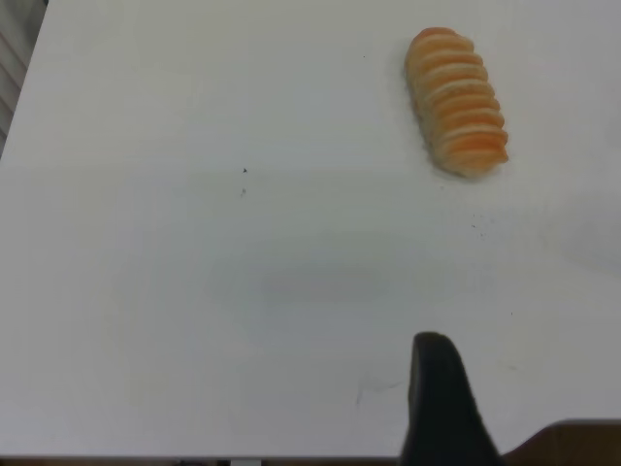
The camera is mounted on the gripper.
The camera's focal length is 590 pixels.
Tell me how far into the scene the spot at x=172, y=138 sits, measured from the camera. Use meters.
0.505 m
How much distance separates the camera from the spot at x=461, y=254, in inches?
17.6 in
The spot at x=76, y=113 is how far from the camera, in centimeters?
52.0 cm
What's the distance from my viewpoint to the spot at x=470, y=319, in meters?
0.422 m
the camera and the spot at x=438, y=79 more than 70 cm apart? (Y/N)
N
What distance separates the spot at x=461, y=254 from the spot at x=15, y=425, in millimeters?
329 mm
